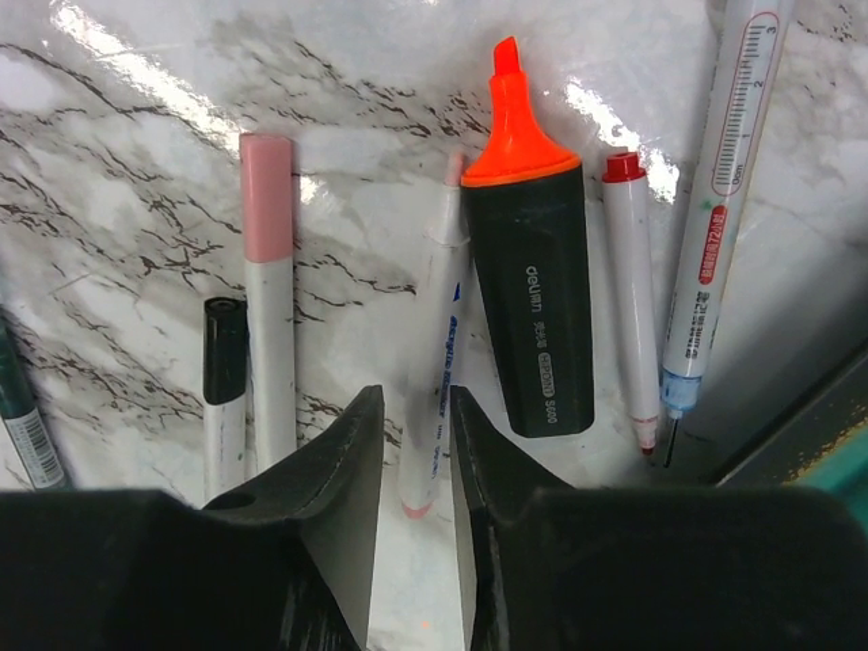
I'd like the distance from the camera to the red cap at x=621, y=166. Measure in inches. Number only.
4.7
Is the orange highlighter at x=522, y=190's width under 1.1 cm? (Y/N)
N
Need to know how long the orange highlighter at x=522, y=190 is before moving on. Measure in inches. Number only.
3.9
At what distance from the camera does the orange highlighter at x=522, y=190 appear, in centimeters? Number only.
11.5
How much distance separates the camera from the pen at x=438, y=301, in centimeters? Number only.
14.5
